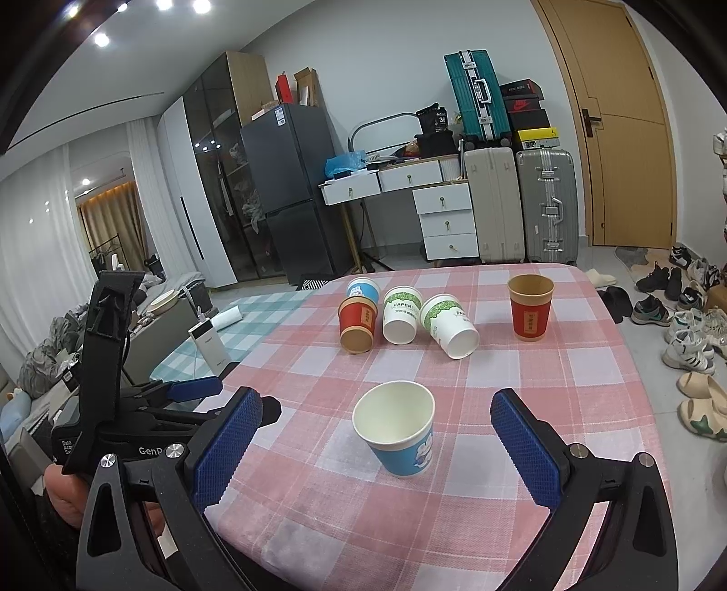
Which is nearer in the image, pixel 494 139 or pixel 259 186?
pixel 494 139

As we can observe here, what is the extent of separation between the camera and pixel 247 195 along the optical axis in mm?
2314

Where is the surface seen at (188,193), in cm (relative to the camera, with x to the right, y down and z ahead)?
(-213.7, -137.7, 247.7)

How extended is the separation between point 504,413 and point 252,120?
254.4 centimetres

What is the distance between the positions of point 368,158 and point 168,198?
2564mm

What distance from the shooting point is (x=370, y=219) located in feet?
8.042

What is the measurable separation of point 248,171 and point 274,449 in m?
2.604

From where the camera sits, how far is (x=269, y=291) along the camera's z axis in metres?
2.518

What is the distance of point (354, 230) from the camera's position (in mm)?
2481

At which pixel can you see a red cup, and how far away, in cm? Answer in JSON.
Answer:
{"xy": [358, 325], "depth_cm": 45.6}

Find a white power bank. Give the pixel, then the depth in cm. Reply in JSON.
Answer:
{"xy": [208, 341], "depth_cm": 66.6}

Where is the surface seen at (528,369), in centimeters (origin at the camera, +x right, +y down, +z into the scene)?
(21.3, 7.8, 33.7)

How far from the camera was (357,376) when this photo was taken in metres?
0.423

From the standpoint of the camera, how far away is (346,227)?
7.612 ft

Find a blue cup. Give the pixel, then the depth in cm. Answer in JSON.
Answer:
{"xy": [362, 289], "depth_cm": 56.0}

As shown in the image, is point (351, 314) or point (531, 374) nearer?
point (531, 374)

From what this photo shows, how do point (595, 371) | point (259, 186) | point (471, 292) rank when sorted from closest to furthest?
point (595, 371) < point (471, 292) < point (259, 186)

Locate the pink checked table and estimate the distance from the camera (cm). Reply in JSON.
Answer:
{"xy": [568, 387], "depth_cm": 28.5}

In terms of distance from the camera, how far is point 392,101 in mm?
1794

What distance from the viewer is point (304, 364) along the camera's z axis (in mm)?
484

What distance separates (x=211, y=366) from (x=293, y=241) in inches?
68.09
